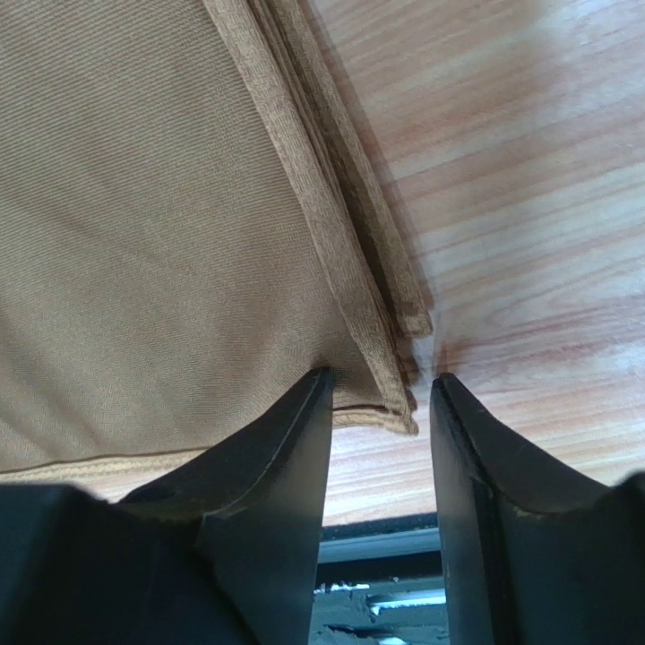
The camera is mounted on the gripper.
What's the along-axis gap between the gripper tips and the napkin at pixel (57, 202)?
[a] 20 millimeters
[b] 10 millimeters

a

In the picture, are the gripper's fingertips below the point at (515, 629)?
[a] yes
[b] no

b

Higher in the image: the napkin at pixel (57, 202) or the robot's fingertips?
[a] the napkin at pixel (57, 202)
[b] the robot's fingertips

a

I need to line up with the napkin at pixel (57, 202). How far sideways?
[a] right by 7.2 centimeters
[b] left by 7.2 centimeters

b

